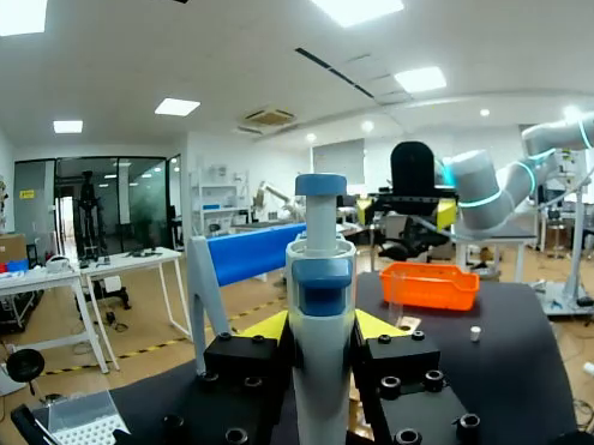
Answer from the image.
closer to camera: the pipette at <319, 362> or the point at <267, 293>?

The pipette at <319, 362>.

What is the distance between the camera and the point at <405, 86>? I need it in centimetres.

About 290.6 cm.

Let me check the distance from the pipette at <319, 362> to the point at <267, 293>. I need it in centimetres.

About 297.1 cm.

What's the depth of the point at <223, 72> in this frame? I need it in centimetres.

About 253.6 cm.

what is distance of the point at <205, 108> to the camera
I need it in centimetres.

About 357.5 cm.

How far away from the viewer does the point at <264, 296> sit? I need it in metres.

About 2.819 m.

